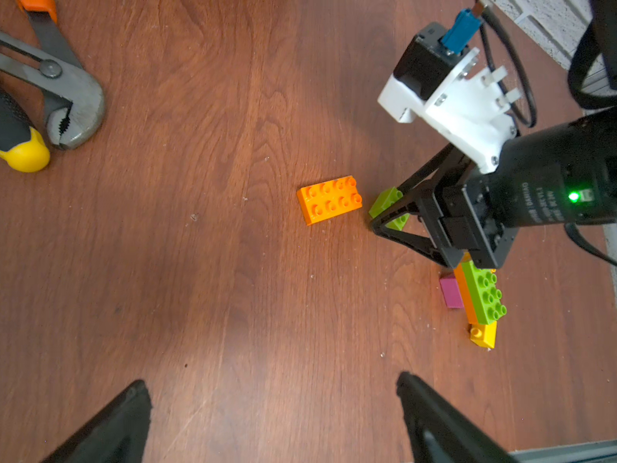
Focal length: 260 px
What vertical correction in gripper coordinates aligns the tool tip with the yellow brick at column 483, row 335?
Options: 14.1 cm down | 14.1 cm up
14.1 cm down
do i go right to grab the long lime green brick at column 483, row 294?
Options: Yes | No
Yes
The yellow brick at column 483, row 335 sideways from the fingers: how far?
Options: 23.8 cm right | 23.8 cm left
23.8 cm right
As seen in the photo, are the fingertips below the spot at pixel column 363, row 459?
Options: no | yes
no
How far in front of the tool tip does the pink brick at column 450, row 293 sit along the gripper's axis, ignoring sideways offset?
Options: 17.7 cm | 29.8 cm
17.7 cm
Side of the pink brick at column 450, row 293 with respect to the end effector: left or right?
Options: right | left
right
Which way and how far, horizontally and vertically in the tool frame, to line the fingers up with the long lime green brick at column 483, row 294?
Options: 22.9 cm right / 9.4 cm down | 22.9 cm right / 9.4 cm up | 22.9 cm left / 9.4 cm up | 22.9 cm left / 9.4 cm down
22.9 cm right / 9.4 cm down
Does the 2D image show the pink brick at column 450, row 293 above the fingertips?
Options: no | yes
yes
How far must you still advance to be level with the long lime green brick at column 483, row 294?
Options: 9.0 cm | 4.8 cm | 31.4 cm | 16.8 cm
16.8 cm
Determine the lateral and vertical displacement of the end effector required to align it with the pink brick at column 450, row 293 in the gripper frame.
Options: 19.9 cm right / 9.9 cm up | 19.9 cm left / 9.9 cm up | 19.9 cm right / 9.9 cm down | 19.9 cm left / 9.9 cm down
19.9 cm right / 9.9 cm down
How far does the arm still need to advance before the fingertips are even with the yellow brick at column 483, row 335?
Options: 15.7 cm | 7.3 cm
15.7 cm
